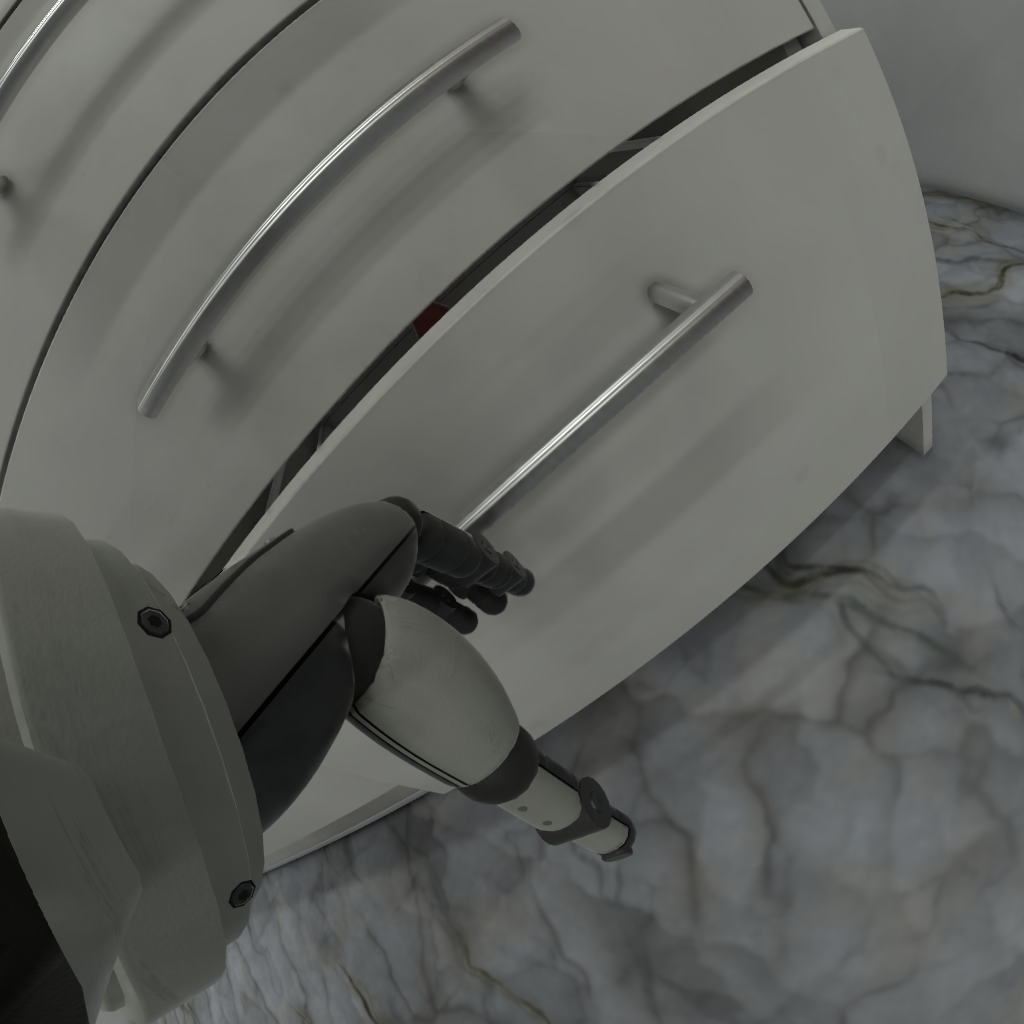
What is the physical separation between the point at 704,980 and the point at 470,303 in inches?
21.89

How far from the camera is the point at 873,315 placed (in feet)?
0.746

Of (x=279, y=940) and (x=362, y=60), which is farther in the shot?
(x=279, y=940)

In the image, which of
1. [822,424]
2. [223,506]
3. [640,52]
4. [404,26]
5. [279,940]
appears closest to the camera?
[404,26]

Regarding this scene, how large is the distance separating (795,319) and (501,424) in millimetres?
170

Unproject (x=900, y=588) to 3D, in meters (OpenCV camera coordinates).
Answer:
(0.381, 0.075, 0.364)

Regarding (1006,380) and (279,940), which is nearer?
(1006,380)

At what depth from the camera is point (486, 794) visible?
3.24 inches

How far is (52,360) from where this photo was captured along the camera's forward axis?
15.1 cm

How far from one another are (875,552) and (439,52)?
1.759 feet

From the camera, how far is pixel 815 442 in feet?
0.898

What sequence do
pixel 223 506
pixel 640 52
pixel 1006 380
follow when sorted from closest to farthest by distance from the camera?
pixel 640 52 → pixel 223 506 → pixel 1006 380

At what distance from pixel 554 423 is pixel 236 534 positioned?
1.159ft

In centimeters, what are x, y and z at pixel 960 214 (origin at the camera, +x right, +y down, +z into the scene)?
(77.0, -51.1, 45.8)

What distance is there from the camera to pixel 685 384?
221mm

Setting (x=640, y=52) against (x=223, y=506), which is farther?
(x=223, y=506)

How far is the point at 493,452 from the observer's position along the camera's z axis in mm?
214

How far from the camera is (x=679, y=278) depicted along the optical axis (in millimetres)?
188

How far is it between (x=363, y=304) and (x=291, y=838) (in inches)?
25.21

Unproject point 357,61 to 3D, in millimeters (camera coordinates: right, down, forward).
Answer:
(-63, -183, 129)

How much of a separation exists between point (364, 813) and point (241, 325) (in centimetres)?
70.8

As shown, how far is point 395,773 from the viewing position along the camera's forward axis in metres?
0.361

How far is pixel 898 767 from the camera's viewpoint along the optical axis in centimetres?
28.4
